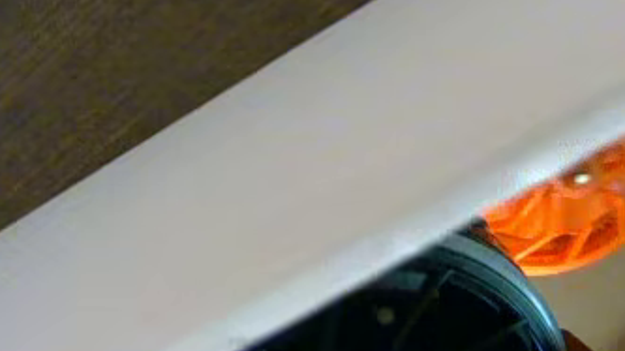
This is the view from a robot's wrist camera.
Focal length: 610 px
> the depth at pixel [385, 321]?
8.4 cm
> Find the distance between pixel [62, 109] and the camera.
13.6 cm
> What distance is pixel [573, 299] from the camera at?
14.6 cm
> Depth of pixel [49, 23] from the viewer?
13.0 cm
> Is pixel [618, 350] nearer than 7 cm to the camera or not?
no
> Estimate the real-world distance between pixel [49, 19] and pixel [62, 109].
1.9 cm
